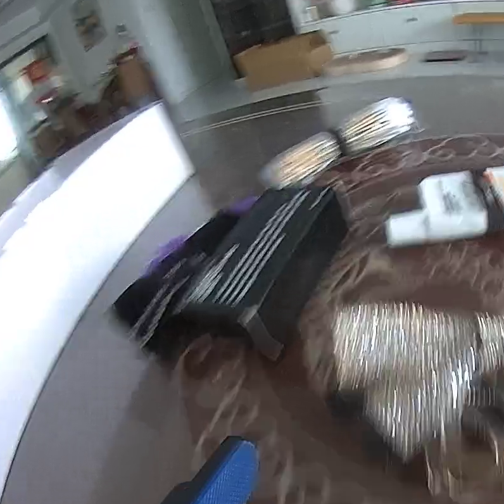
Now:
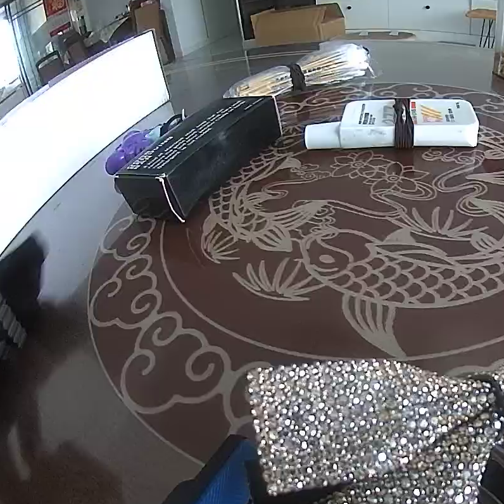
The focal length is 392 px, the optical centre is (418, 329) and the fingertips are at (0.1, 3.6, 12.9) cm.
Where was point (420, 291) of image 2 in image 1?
out of view
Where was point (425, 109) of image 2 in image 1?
out of view
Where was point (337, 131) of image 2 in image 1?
[426, 223]
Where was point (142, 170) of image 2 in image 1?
[217, 303]
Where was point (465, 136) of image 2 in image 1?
out of view
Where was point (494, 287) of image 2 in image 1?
out of view
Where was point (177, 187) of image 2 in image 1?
[269, 323]
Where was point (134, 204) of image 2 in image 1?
[210, 330]
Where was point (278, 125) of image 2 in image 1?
[348, 215]
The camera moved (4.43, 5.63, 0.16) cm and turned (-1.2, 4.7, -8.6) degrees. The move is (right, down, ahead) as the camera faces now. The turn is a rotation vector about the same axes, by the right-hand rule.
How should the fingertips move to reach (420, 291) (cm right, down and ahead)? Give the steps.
Same point in image 1: out of view, so can't triangulate
Estimated depth ≈ 15.6 cm
Right of the camera = (x - centre x) × depth / focal length = (420 - 418) × 15.6 / 392 = 0.1 cm
Down from the camera = (y - centre y) × depth / focal length = (291 - 329) × 15.6 / 392 = -1.5 cm
Offset = (right, down, depth) - fingertips = (0.1, -1.5, 15.6) - (0.1, 3.6, 12.9) = (0.0, -5.1, 2.7) cm
Between the fingers? no
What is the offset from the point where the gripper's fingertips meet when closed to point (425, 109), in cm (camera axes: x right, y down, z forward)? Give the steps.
Same point in image 1: out of view, so can't triangulate
Estimated depth ≈ 22.6 cm
Right of the camera ≈ 0.4 cm
Down from the camera ≈ -14.3 cm
Offset = (right, down, depth) - fingertips = (0.4, -14.3, 22.6) - (0.1, 3.6, 12.9) = (0.3, -17.9, 9.7) cm
Between the fingers? no
